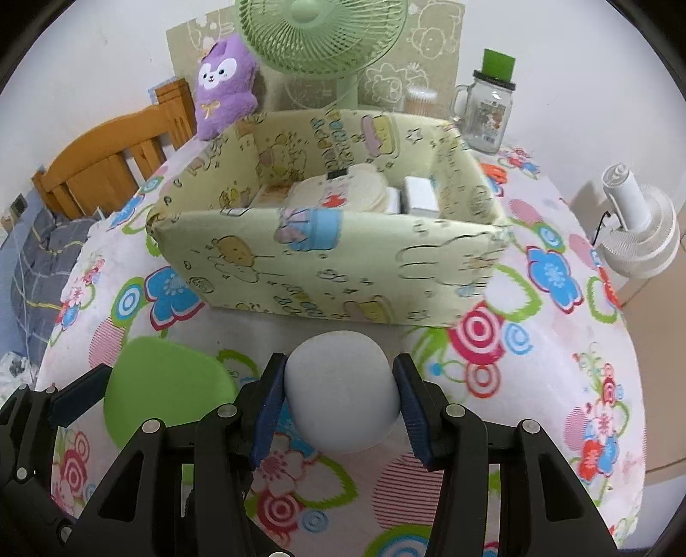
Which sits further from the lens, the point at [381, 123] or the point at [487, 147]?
the point at [487, 147]
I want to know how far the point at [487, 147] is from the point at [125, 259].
55.1 cm
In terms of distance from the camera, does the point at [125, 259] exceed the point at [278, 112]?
yes
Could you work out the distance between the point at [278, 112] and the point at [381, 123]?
9.3 cm
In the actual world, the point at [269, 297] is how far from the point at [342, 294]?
4.9 cm
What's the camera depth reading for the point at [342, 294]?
15.0 cm
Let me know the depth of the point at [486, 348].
17.3 cm
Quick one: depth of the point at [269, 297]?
16.5 cm
